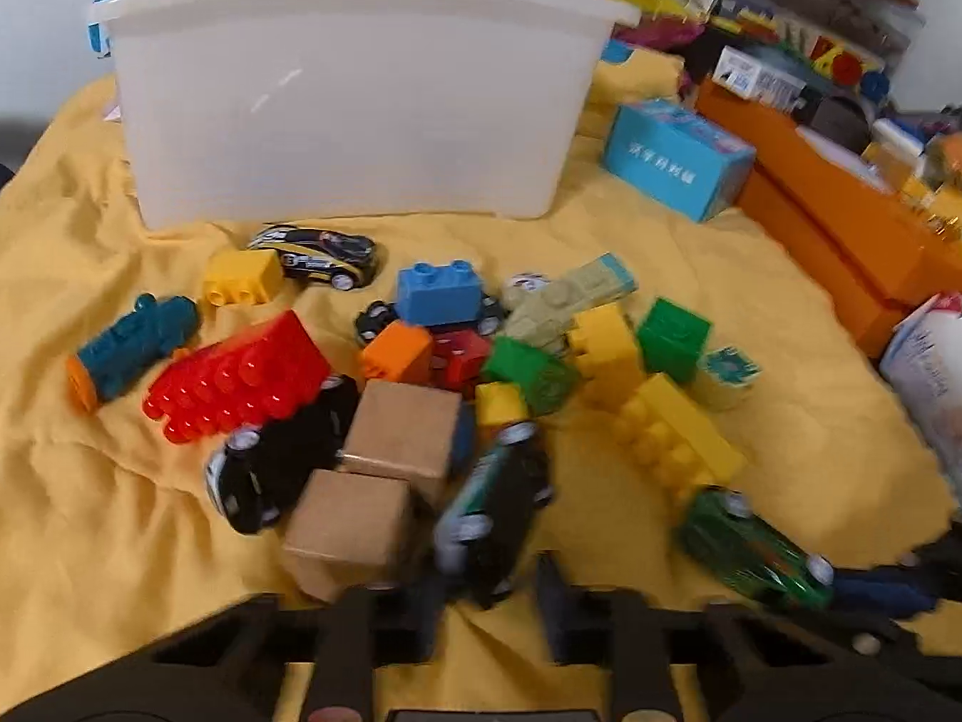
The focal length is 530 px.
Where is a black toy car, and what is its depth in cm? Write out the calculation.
Position in the image: (491, 508)
Endpoints: (458, 492), (533, 526)
Size in the image = √((533 − 458)² + (526 − 492)²) = 82 px
Actual size ≈ 2.4 cm
Depth = focal length × actual size / size in the image = 530 × 2.4 / 82 = 15.5 cm
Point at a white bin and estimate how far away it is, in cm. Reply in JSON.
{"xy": [356, 94], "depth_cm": 20.7}
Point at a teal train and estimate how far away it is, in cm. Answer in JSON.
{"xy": [131, 347], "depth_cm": 17.4}
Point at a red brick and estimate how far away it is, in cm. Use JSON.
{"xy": [234, 379], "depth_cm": 13.9}
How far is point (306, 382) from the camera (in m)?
0.15
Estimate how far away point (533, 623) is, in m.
0.15
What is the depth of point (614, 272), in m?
0.21
